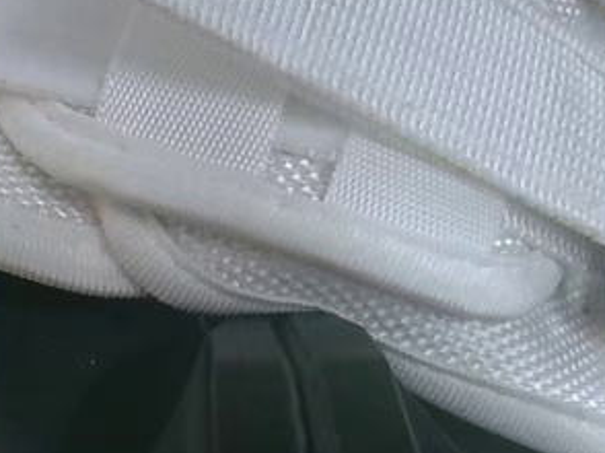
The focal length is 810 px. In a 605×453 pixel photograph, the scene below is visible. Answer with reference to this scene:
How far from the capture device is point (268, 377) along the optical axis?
0.224 feet

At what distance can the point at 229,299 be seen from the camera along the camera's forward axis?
92 mm

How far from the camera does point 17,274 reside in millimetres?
97

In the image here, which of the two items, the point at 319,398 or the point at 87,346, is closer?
the point at 319,398

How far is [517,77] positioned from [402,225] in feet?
0.077

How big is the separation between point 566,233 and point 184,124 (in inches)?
1.77

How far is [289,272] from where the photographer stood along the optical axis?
0.283 feet

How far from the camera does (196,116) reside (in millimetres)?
85

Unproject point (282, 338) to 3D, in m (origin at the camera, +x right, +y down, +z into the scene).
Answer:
(-0.002, 0.011, 0.077)

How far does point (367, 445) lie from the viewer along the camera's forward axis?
0.063 metres

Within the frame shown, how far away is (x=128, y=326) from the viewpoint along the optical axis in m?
0.095

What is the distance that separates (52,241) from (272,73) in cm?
3.3

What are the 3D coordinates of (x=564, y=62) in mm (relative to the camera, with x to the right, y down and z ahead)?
(30, -19, 100)

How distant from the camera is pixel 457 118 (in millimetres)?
91

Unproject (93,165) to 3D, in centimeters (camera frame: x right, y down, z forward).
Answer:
(-2.2, -0.7, 8.6)

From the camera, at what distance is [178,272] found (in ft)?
0.304

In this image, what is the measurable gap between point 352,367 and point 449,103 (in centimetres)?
3.3

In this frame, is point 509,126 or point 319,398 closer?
point 319,398

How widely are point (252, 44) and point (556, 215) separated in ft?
0.126

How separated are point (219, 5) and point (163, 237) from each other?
25 millimetres
